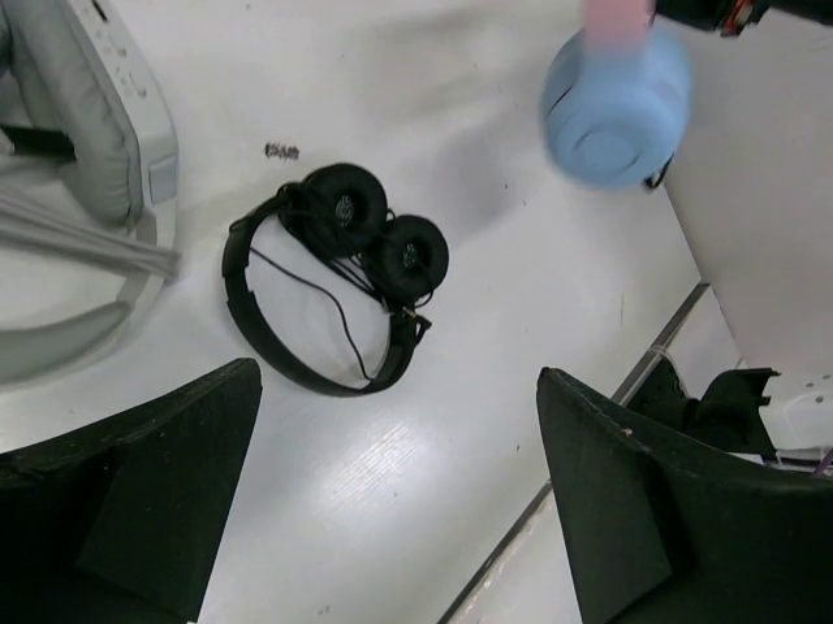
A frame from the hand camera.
**Question:** How far are you from the blue cup near (614, 105)? Measure from the fingertips.
**Answer:** 19.3 cm

